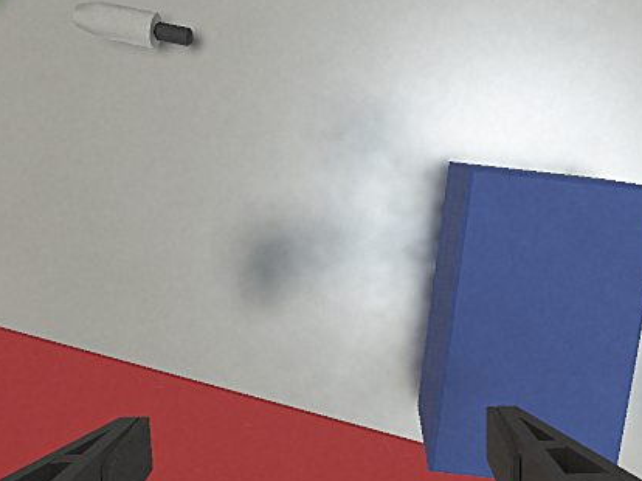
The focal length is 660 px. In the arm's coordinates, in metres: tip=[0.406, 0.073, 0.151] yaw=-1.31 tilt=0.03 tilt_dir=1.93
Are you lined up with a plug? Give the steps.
Plug: pixel (129, 25)
Where the gripper would land: (337, 341)
Offset right in the image ≈ -0.058 m
Offset up in the image ≈ 0.101 m
Image right, in the arm's axes = (cos(yaw), sin(yaw)) = (cos(-1.31), sin(-1.31)) = (0.258, -0.966)
Image up, in the arm's axes = (-sin(yaw), cos(yaw)) = (0.966, 0.258)
Move = offset right * image right + offset up * image up = -0.058 * (0.258, -0.966) + 0.101 * (0.966, 0.258) = (0.083, 0.082) m
Target = tip + move = (0.406, 0.073) + (0.083, 0.082) = (0.489, 0.155) m
Distance to move = sqrt(0.083^2 + 0.082^2) = 0.117 m
Lined up (within 0.02 m)? 0.117 >= 0.02, so no
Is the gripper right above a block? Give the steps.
Block: pixel (535, 307)
Where the gripper would land: (337, 341)
Offset right in the image ≈ 0.054 m
Offset up in the image ≈ 0.022 m
Image right, in the arm's axes = (cos(yaw), sin(yaw)) = (cos(-1.31), sin(-1.31)) = (0.258, -0.966)
Image up, in the arm's axes = (-sin(yaw), cos(yaw)) = (0.966, 0.258)
Move = offset right * image right + offset up * image up = 0.054 * (0.258, -0.966) + 0.022 * (0.966, 0.258) = (0.035, -0.046) m
Target = tip + move = (0.406, 0.073) + (0.035, -0.046) = (0.441, 0.027) m
Distance to move = sqrt(0.035^2 + (-0.046)^2) = 0.058 m
Lined up (within 0.02 m)? 0.058 >= 0.02, so no
